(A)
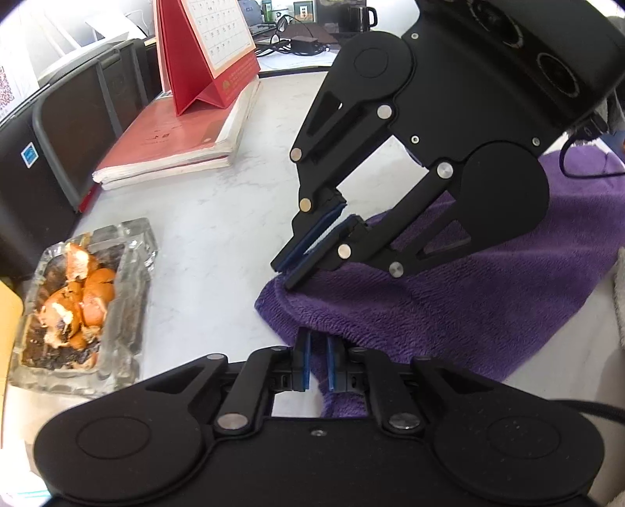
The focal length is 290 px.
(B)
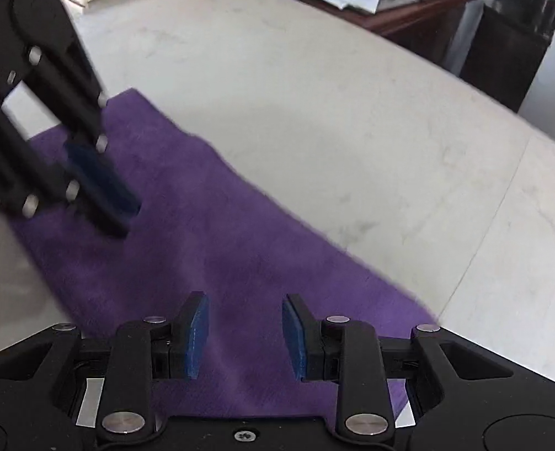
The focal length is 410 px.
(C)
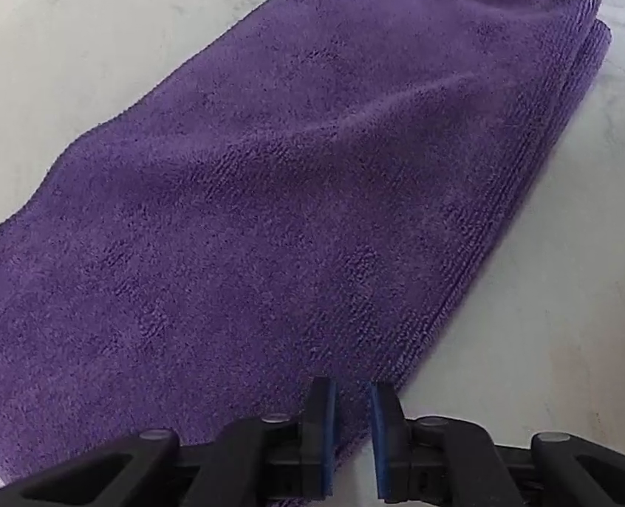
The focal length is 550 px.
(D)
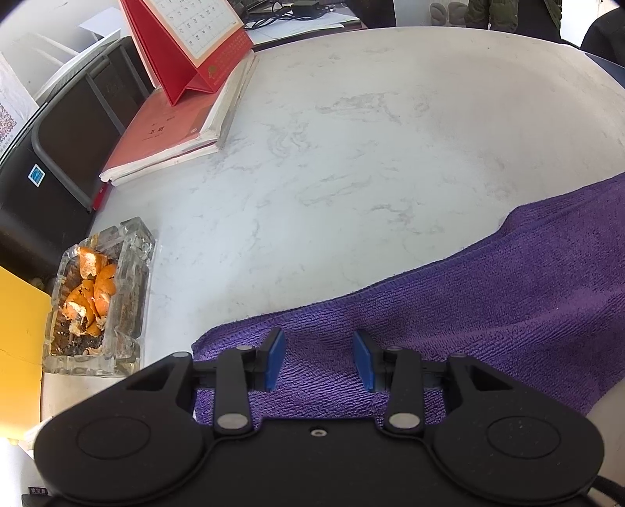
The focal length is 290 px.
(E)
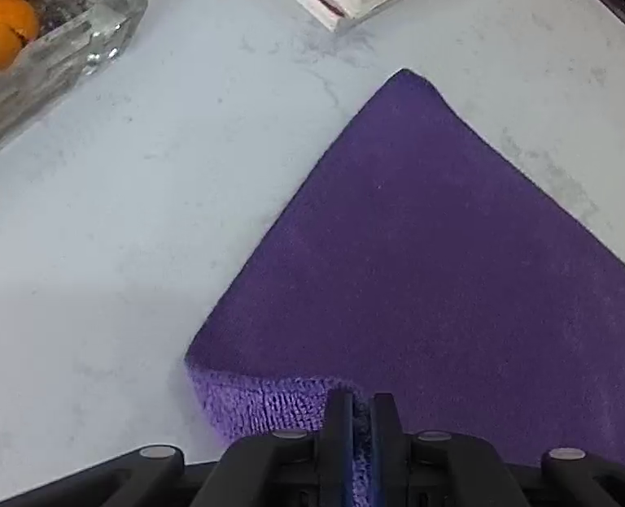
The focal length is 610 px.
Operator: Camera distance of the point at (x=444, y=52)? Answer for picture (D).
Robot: 30.6 centimeters
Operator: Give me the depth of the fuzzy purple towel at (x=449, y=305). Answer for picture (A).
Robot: 17.2 centimeters
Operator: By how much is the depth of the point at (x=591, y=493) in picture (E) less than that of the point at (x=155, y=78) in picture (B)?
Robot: 31.5 centimeters
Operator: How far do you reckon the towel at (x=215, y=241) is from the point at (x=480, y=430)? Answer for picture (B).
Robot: 22.3 centimeters
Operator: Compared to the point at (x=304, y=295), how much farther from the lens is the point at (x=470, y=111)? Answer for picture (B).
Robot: 20.6 centimeters
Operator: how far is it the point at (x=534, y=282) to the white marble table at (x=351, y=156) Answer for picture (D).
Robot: 17.5 centimeters
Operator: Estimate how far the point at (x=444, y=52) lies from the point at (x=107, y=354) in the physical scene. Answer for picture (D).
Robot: 52.1 centimeters
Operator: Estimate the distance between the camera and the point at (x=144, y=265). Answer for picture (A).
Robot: 19.0 centimeters
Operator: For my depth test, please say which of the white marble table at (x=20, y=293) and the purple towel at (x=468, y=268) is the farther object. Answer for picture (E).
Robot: the purple towel
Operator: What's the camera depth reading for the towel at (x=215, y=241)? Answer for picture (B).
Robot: 26.4 centimeters
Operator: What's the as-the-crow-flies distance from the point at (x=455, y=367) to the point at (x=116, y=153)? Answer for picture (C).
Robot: 14.1 centimeters
